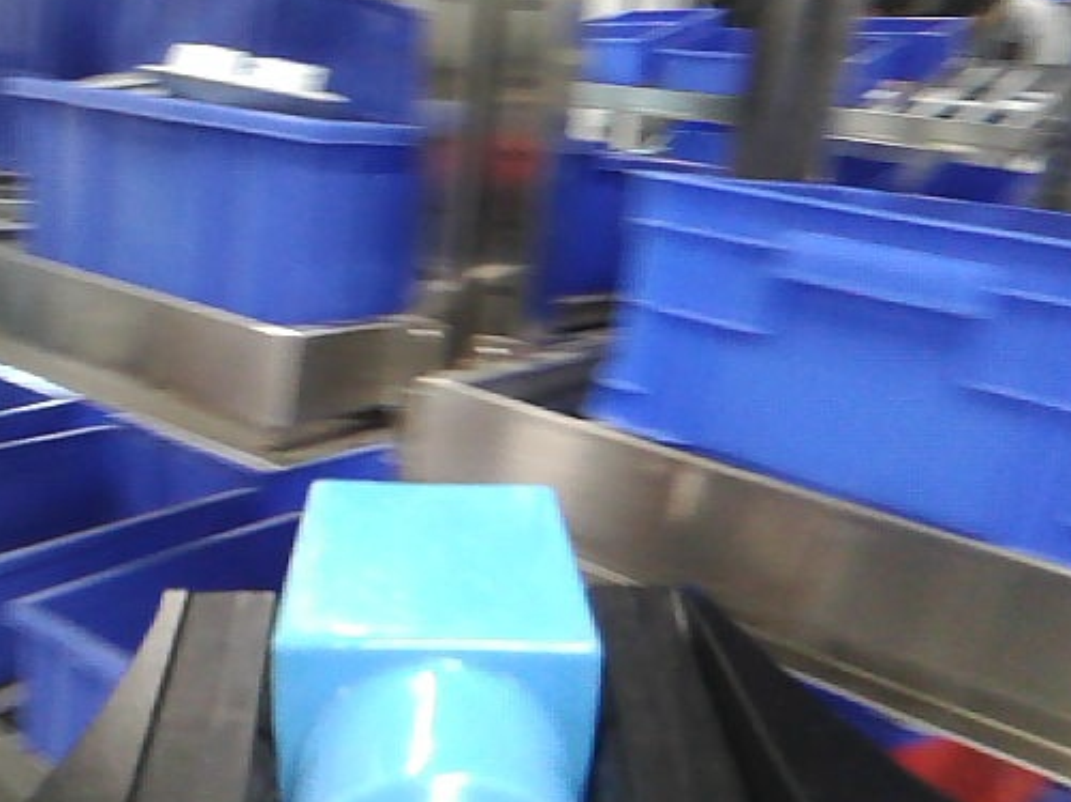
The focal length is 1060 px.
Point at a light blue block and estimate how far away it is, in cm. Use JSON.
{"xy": [439, 655], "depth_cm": 9.6}
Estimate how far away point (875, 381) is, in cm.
58.6
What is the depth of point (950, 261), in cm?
54.9
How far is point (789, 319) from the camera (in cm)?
61.1
